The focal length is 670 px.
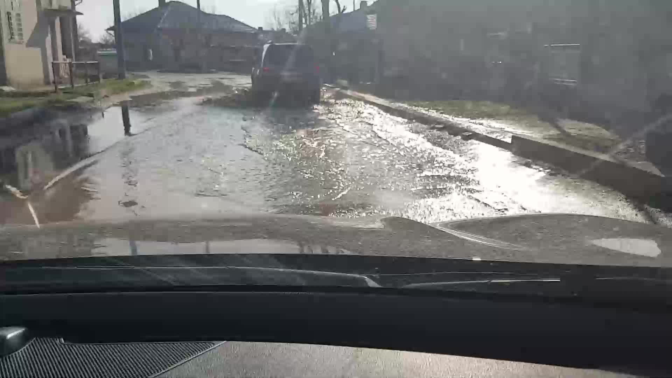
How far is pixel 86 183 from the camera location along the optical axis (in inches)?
324

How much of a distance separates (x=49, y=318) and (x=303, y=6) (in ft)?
176

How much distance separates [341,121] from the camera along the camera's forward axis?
16312 mm

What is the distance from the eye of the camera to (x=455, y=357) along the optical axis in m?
2.14

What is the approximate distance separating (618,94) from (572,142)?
225 inches

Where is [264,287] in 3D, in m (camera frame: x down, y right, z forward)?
(0.36, -0.26, 2.45)

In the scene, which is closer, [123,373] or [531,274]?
[123,373]

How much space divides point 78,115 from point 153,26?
57.9m

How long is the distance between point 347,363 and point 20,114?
641 inches

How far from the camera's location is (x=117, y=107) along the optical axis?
20703 mm

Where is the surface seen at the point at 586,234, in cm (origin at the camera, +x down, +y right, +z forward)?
(24, 133, 354)

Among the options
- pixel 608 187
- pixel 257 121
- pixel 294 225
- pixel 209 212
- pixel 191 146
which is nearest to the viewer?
pixel 294 225

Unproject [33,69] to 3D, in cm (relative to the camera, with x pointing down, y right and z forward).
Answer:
(-490, -1237, 2720)

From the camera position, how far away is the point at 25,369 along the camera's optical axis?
6.47 feet

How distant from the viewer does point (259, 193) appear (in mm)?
7715

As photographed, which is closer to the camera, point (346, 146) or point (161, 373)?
point (161, 373)

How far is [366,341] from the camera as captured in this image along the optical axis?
2219 mm

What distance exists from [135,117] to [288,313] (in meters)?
15.9

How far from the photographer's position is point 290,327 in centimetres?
229

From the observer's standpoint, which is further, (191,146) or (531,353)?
(191,146)

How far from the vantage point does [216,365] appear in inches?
80.7

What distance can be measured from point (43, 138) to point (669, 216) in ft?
36.4

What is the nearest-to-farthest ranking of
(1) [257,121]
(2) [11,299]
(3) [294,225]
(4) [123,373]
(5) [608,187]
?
1. (4) [123,373]
2. (2) [11,299]
3. (3) [294,225]
4. (5) [608,187]
5. (1) [257,121]
